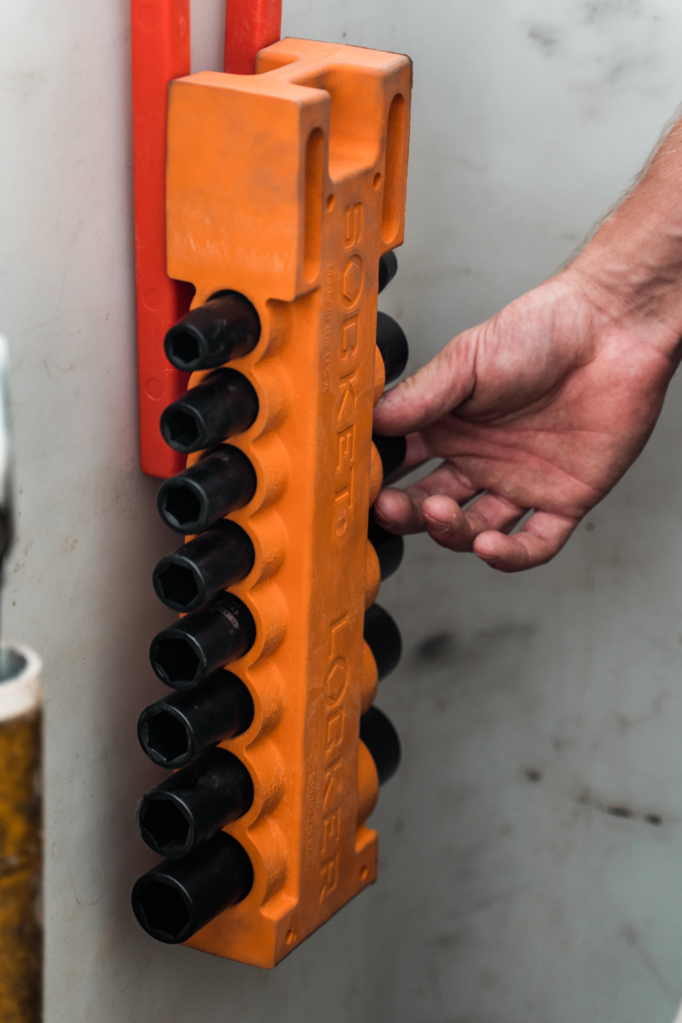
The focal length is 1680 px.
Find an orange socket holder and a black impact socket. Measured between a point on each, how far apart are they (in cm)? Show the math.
Orange socket holder: at (310, 440), depth ≈ 70.4 cm
Black impact socket: at (192, 889), depth ≈ 72.5 cm
Difference in the image plane ≈ 20.0 cm
Depth difference = 72.5 - 70.4 = 2.1 cm
Straight-line distance = sqrt(difference in the image plane^2 + depth difference^2) = sqrt(20.0^2 + 2.1^2) = 20.1 cm
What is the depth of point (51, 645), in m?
0.72
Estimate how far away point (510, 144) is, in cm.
94.6
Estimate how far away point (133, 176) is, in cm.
70.4
